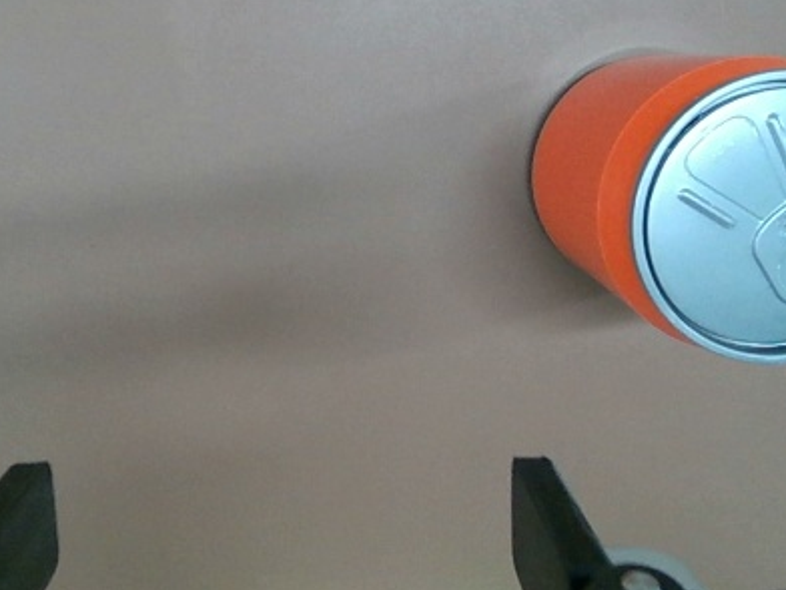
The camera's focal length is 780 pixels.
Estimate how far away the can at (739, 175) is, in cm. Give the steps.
Actual span ~ 16.2 cm
Edges: (679, 338), (782, 60)
Span in pixels = sqrt((782 - 679)**2 + (338 - 60)**2) = 296 px
Depth = focal length * actual span / span in pixels = 780 * 16.2 / 296 = 42.7 cm
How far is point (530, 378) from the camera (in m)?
0.650
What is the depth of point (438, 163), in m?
0.622
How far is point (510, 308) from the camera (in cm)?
64.1
